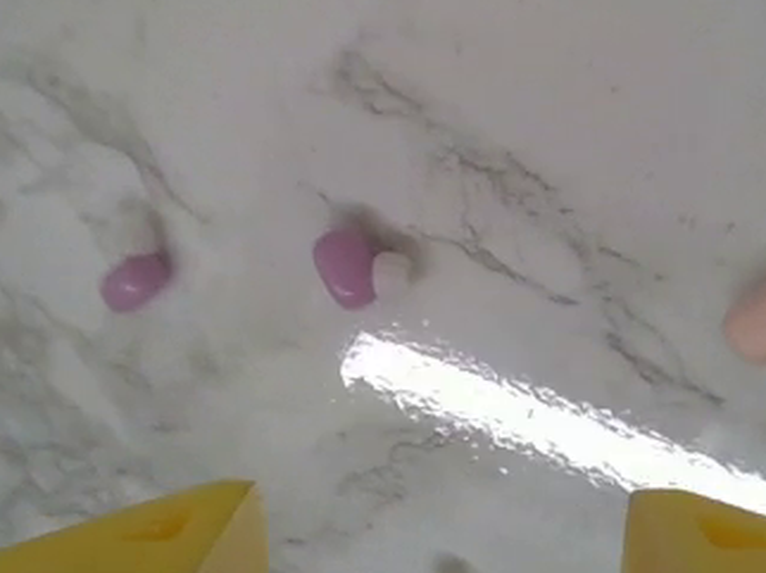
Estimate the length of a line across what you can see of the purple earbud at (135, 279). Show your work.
Physical size: about 2.3 cm
Edge pixels: (104, 301), (169, 258)
Size in pixels = sqrt((169 - 104)^2 + (301 - 258)^2) = 78 px
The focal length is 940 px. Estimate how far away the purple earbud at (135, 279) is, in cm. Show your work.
Distance from the camera = focal length * physical size / size in pixels = 940 * 2.3 / 78 = 27.7 cm
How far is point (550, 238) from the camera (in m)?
0.224
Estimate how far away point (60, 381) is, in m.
0.313
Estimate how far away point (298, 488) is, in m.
0.271
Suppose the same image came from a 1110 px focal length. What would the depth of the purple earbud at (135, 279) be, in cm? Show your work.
Distance from the camera = focal length * physical size / size in pixels = 1110 * 2.3 / 78 = 32.7 cm
